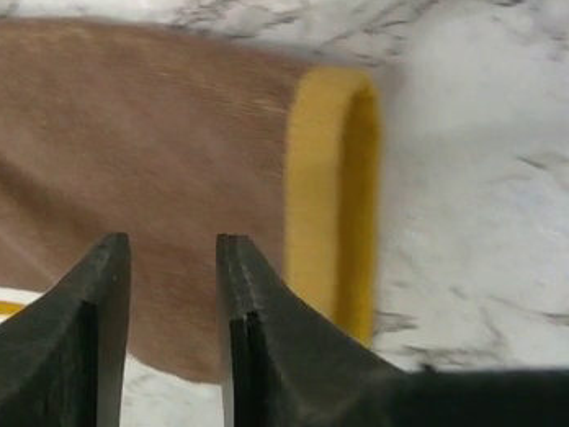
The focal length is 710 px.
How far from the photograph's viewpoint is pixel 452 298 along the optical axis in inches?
9.34

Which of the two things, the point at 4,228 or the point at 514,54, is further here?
the point at 4,228

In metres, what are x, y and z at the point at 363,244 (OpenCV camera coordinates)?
(0.024, 0.009, 0.227)

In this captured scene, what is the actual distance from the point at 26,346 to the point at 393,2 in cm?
16.4

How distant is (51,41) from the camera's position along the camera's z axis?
0.773 ft

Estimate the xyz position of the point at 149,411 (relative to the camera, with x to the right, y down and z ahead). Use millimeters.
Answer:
(-54, 78, 283)

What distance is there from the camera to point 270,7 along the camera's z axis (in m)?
0.22

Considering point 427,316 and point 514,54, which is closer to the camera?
point 514,54

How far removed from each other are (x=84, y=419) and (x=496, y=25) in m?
0.17

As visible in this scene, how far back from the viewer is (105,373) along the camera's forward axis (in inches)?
4.37

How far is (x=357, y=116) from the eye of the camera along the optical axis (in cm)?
20.8

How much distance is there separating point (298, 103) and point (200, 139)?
44 mm

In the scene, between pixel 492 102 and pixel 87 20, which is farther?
pixel 87 20

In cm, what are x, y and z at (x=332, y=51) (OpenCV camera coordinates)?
(1.5, -5.1, 22.2)

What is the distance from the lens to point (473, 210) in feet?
0.74

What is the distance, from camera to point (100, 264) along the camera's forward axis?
12.0 cm

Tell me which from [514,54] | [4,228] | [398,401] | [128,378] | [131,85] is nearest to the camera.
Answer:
[398,401]

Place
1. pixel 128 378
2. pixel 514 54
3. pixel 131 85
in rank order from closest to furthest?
pixel 514 54
pixel 131 85
pixel 128 378

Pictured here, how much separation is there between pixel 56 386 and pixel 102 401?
0.105 feet

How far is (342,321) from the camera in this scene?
230 millimetres

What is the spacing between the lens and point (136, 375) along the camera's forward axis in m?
0.28

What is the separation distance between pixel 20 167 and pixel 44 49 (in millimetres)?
45

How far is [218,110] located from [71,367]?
15.0 cm
